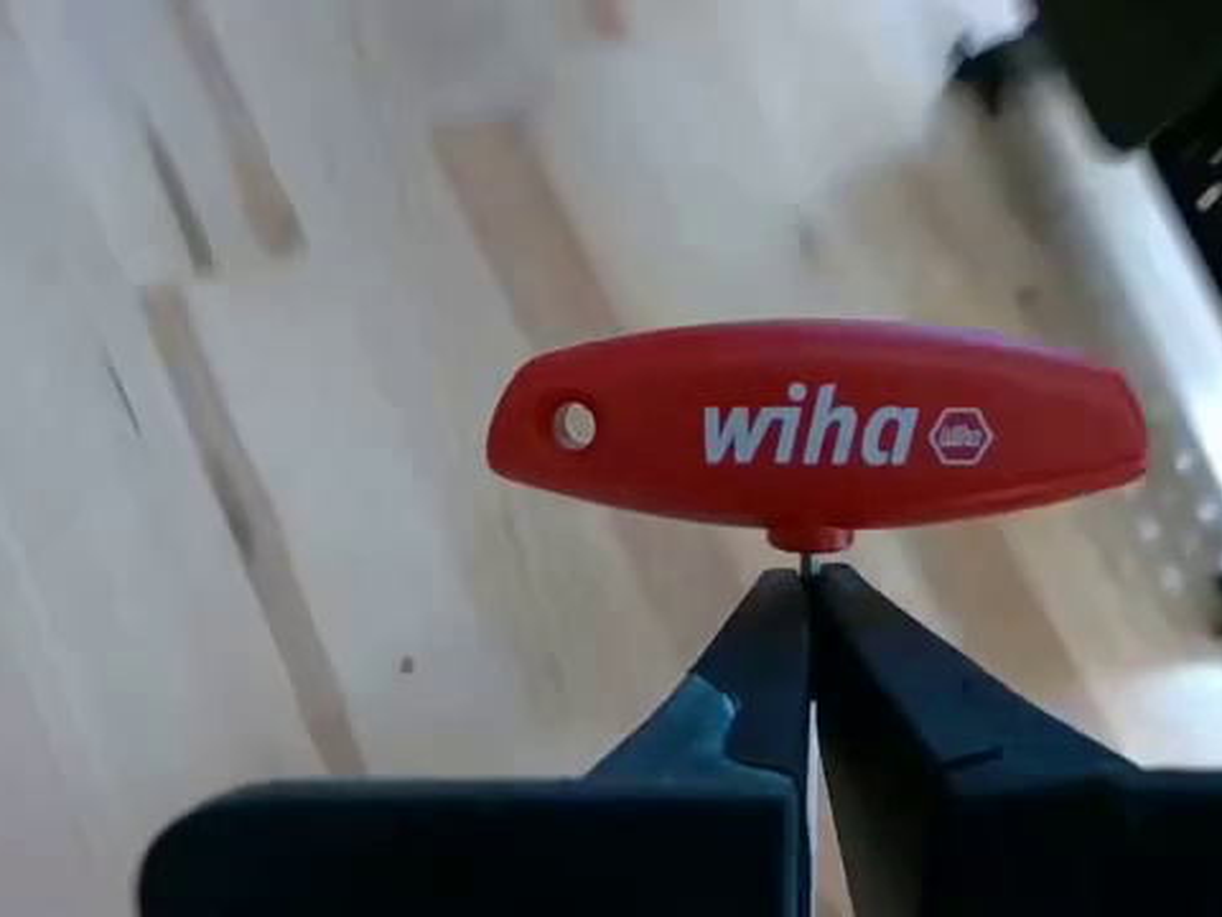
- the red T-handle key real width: 2.6 centimetres.
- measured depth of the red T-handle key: 9.1 centimetres.
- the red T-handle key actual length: 7.4 centimetres.
